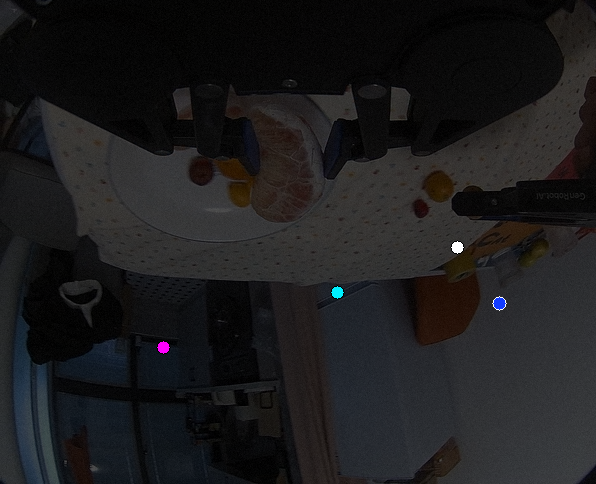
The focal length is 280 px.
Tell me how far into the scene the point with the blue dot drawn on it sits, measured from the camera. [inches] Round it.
Somewhere near 42 inches.

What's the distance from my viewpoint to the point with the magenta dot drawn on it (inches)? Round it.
The point with the magenta dot drawn on it sits about 94 inches away.

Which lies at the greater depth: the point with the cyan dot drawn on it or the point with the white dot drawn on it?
I'd go with the point with the cyan dot drawn on it.

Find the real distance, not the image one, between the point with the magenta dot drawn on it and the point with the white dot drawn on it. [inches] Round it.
About 106 inches, straight-line.

